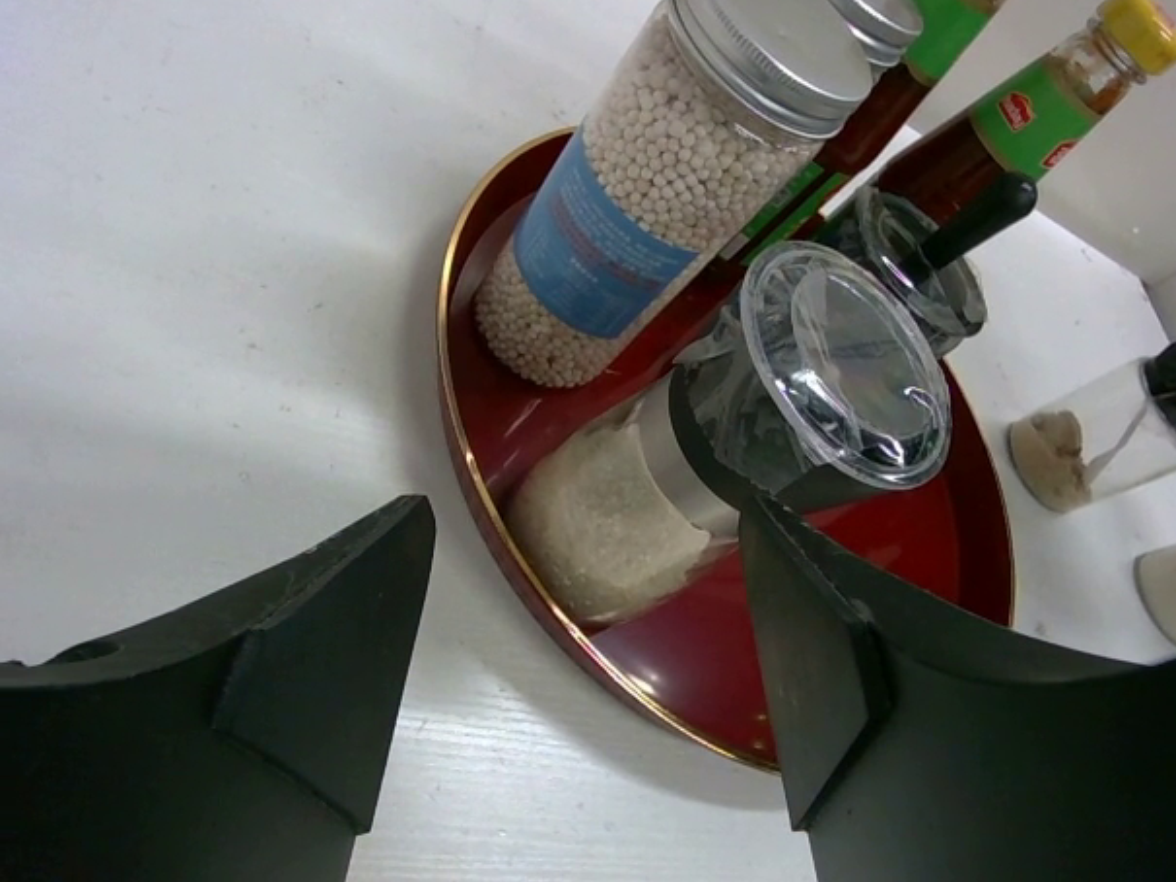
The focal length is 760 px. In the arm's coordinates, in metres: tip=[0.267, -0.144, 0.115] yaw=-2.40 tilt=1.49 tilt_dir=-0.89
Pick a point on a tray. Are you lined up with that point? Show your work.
Tray: pixel (681, 665)
Spot straight below the gripper: (404, 651)
Error right in the image ≈ 0.097 m
Error up in the image ≈ 0.010 m
Image right, in the arm's axes = (cos(yaw), sin(yaw)) = (cos(-2.40), sin(-2.40)) = (-0.737, -0.675)
Image up, in the arm's axes = (-sin(yaw), cos(yaw)) = (0.675, -0.737)
Move = error right * image right + error up * image up = 0.097 * (-0.737, -0.675) + 0.010 * (0.675, -0.737) = (-0.065, -0.073) m
Target = tip + move = (0.267, -0.144) + (-0.065, -0.073) = (0.202, -0.217) m
Length of the move = sqrt((-0.065)^2 + (-0.073)^2) = 0.098 m
Lined up (within 0.02 m)? 0.098 >= 0.02, so no
